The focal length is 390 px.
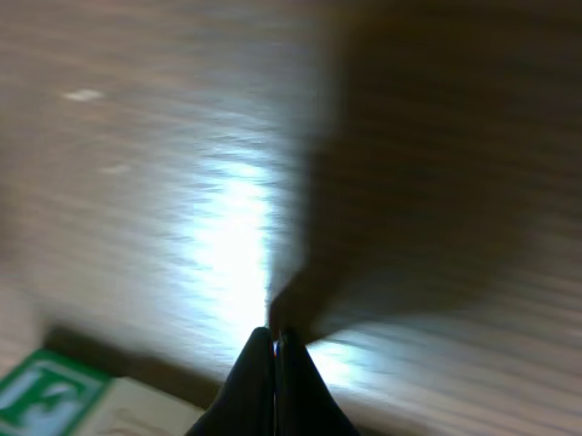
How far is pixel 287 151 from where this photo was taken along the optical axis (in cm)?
8.2

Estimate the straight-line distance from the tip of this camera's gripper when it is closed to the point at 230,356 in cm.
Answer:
1.8

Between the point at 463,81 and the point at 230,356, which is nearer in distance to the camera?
the point at 463,81

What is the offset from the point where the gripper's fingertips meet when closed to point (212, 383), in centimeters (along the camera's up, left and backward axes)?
(-1.4, 1.7, -1.9)

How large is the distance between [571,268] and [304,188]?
0.178ft

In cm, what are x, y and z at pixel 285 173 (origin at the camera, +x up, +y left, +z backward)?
(0.9, 0.1, -8.4)

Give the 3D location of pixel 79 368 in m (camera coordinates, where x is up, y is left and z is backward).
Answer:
(-0.048, 0.068, -0.121)

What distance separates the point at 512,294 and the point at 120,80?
3.75 inches

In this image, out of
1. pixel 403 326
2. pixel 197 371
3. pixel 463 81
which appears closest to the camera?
pixel 463 81

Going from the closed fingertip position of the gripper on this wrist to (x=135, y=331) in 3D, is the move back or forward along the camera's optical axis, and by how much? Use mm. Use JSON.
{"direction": "forward", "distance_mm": 19}

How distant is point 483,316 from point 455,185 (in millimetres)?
31

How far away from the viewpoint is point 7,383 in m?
0.112

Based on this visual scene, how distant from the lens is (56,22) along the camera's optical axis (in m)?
0.082

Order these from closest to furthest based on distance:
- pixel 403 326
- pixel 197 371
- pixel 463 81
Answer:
pixel 463 81 → pixel 403 326 → pixel 197 371

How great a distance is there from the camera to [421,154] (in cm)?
7.6

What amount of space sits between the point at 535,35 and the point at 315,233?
53 millimetres

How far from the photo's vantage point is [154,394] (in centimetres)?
11.9

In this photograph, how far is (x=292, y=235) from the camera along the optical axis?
0.090 meters

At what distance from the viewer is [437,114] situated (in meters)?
0.073

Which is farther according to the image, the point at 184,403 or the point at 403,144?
the point at 184,403

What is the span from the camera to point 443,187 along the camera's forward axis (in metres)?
0.078

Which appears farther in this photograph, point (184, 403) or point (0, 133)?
point (184, 403)

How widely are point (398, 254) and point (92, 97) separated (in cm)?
7.7

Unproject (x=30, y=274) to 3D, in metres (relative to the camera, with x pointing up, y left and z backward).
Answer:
(-0.017, 0.079, -0.115)

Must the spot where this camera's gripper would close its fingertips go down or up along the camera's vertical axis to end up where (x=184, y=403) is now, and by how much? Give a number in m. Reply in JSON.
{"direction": "down", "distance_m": 0.023}

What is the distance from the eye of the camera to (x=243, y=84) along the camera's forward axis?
0.259ft
